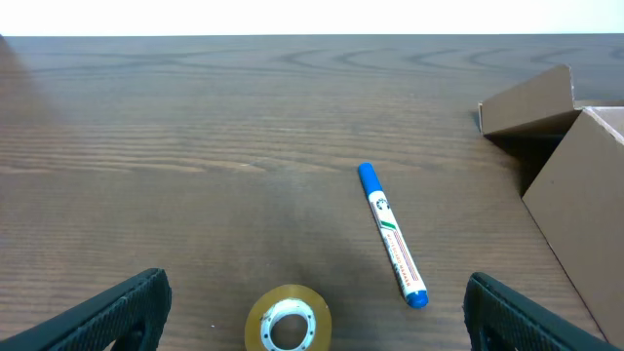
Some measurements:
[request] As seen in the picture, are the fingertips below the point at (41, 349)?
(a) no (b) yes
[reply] (a)
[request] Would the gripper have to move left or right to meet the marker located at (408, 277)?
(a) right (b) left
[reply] (a)
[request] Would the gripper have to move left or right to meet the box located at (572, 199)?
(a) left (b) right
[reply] (b)
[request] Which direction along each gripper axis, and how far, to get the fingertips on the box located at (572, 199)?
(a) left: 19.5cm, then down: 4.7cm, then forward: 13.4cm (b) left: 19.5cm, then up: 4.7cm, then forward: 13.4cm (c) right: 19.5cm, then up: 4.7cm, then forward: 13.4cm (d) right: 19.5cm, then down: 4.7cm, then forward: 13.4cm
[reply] (d)
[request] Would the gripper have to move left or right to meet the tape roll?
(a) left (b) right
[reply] (a)
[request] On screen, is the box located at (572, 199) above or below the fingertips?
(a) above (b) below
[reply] (a)
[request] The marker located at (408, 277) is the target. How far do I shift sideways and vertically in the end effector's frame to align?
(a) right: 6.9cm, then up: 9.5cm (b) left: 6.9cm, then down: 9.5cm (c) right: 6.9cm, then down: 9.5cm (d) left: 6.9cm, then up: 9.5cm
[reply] (c)
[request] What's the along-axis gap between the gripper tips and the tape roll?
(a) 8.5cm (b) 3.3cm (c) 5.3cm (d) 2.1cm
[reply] (a)
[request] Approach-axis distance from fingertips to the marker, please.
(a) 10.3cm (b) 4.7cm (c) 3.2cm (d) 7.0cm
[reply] (a)
